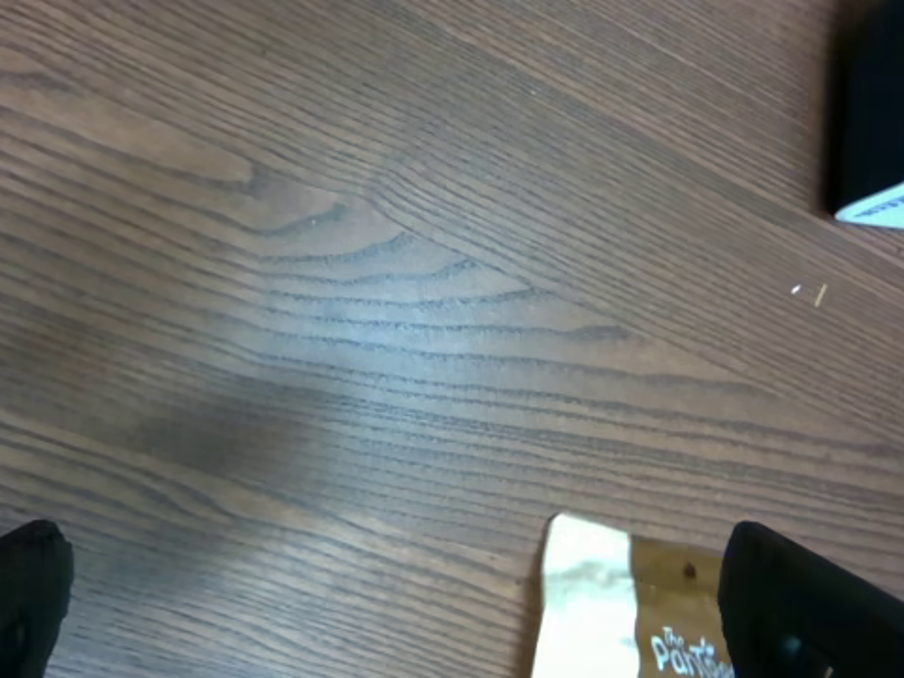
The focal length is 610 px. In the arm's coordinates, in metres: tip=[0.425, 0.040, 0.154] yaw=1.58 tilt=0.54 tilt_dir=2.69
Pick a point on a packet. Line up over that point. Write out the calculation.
Packet: at (631, 618)
Going straight down, the gripper lands at: (282, 427)
Error right in the image ≈ 0.154 m
Error up in the image ≈ -0.086 m
Image right, in the arm's axes = (cos(yaw), sin(yaw)) = (cos(1.58), sin(1.58)) = (-0.009, 1.000)
Image up, in the arm's axes = (-sin(yaw), cos(yaw)) = (-1.000, -0.009)
Move = error right × image right + error up × image up = 0.154 × (-0.009, 1.000) + (-0.086) × (-1.000, -0.009) = (0.085, 0.155) m
Goal = tip + move = (0.425, 0.040) + (0.085, 0.155) = (0.510, 0.195) m
Distance to move = √(0.085² + 0.155²) = 0.177 m
Lined up to begin with (within 0.02 m)? 0.177 ≥ 0.02, so no
